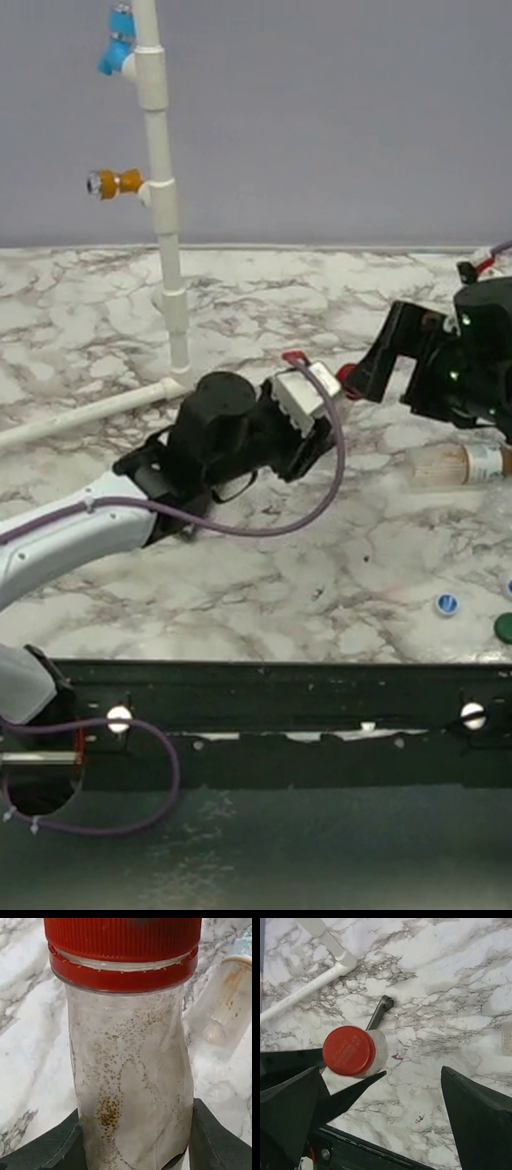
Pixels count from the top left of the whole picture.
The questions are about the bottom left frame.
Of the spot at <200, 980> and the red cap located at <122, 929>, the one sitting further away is the spot at <200, 980>.
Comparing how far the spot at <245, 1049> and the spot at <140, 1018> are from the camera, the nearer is the spot at <140, 1018>.
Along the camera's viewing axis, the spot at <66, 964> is 3.2 inches out.
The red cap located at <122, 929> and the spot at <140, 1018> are 0.9 inches apart.
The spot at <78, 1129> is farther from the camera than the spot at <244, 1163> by 1.3 inches.
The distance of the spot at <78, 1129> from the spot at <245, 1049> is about 11.0 inches.
